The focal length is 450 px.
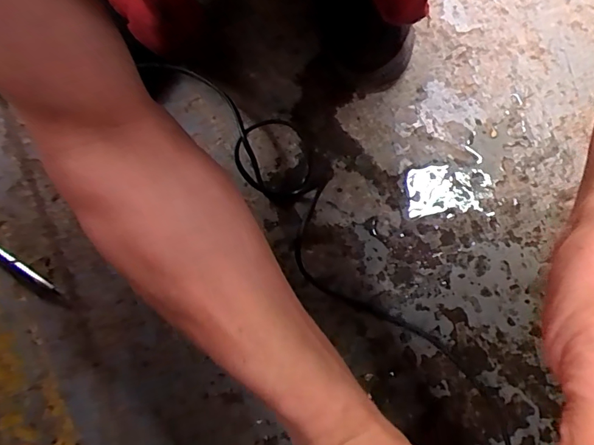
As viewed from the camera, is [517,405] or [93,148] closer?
[93,148]

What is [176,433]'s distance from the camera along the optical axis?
13.82 inches

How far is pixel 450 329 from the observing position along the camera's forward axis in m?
0.380

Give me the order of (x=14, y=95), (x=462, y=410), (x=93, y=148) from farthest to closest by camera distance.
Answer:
(x=462, y=410) > (x=93, y=148) > (x=14, y=95)

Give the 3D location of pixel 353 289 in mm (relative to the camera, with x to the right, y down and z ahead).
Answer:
(52, 60, 400)

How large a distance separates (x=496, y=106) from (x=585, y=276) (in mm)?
403

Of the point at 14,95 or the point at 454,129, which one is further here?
the point at 454,129

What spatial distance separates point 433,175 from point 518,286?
0.434 feet

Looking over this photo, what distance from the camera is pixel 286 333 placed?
0.253 metres

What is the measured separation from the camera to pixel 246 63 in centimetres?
52.0

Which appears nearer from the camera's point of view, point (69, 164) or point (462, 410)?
point (69, 164)

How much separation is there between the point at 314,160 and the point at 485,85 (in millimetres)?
219

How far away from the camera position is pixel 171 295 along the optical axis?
0.261 meters

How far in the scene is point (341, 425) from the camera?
0.738 feet

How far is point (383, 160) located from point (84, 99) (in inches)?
11.44

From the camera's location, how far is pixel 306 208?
440 millimetres

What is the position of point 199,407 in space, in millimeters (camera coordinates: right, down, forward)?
(-77, 148, 360)

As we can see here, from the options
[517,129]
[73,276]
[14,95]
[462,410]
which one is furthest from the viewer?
[517,129]

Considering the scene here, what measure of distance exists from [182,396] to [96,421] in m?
0.067

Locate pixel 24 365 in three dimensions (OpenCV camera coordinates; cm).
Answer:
(-20.9, 11.0, 35.6)

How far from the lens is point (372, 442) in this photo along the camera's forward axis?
0.715 feet

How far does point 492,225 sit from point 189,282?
0.301m

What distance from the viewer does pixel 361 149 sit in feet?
1.534
